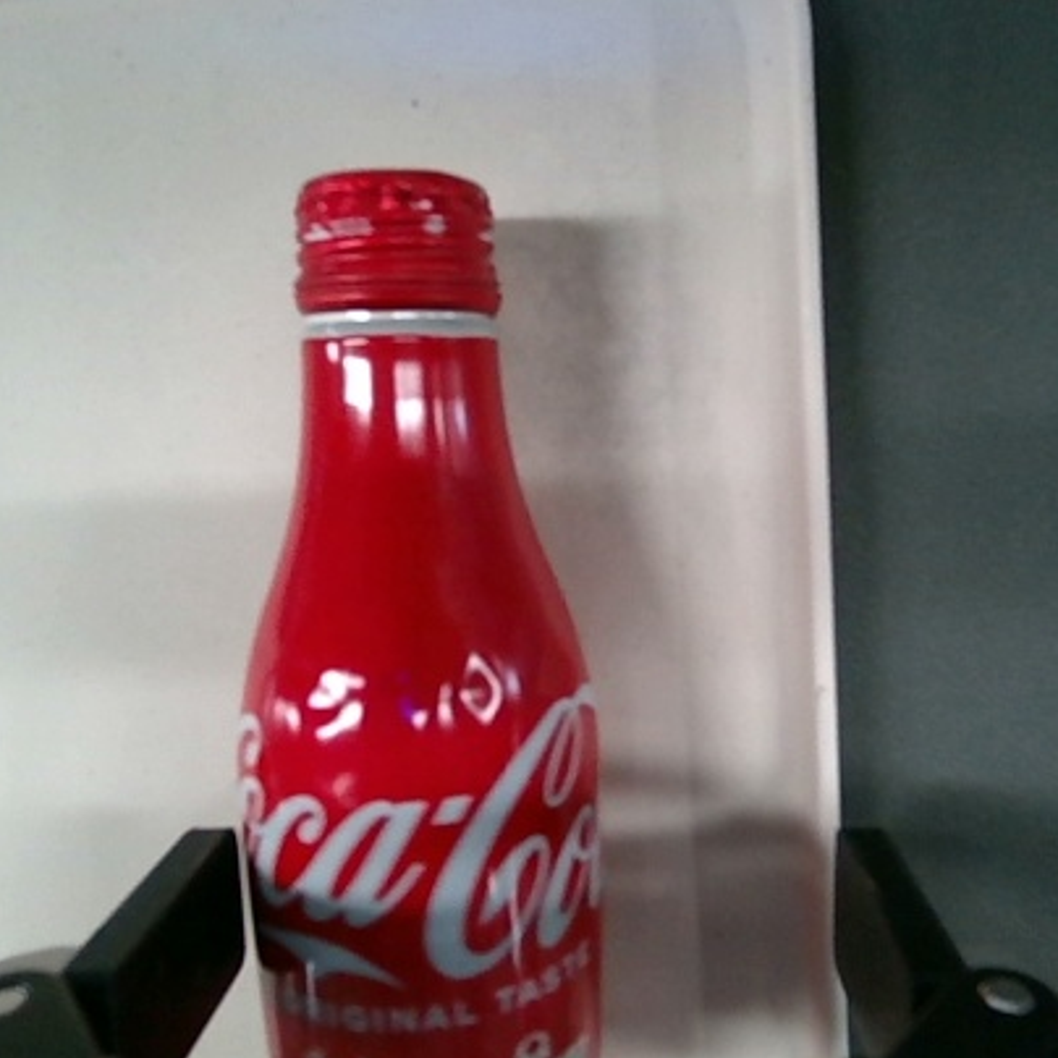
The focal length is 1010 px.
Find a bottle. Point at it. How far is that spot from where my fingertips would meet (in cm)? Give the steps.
Where the fingertips would meet: pixel (527, 848), depth ≈ 15.5 cm
Bottle: pixel (417, 724), depth ≈ 12.6 cm
Ahead = object depth - fingertip depth = 12.6 - 15.5 = -2.9 cm
Right of the fingertips ≈ -1.2 cm
Down from the fingertips ≈ -2.6 cm
Total distance = √(ahead² + right² + down²) = √((-2.9)² + (-1.2)² + (-2.6)²) = 4.1 cm
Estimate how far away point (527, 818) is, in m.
0.131
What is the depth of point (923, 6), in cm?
15.7
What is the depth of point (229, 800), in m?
0.189
